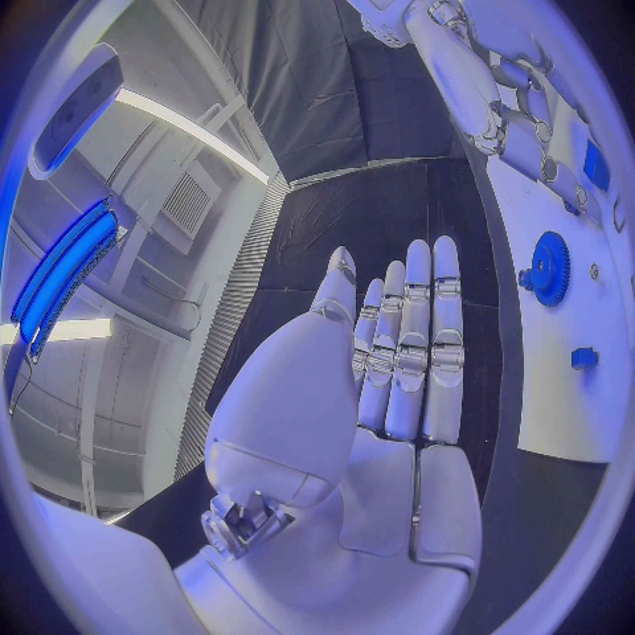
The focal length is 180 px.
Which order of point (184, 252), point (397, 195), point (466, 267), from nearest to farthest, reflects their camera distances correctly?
point (466, 267), point (397, 195), point (184, 252)

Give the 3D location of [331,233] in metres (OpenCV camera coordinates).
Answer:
(0.065, -0.402, 1.025)

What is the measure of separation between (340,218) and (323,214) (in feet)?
0.483

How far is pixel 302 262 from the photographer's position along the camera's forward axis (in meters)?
1.066

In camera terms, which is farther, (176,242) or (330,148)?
(176,242)

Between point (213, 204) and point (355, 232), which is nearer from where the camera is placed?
point (355, 232)

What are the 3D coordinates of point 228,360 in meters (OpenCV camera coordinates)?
(-0.612, 0.226, 1.093)

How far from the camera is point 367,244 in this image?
2.874 feet

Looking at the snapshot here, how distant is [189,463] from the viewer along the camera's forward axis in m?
1.001

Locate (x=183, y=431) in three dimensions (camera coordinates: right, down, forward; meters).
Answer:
(-1.152, 0.768, 1.139)

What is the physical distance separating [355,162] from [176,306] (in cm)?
224.6

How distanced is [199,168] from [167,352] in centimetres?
184.3

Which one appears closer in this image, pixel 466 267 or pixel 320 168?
pixel 466 267

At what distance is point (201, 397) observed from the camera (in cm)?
115.4

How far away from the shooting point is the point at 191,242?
6.023 ft

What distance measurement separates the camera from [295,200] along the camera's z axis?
52.69 inches

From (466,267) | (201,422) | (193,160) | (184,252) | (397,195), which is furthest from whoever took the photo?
(184,252)

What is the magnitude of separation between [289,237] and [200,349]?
107.8cm

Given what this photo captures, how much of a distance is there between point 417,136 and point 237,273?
157.2cm

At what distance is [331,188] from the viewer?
1167mm

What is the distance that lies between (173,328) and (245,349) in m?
1.226

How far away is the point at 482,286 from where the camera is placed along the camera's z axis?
545mm

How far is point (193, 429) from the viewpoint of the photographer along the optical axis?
1.089 meters
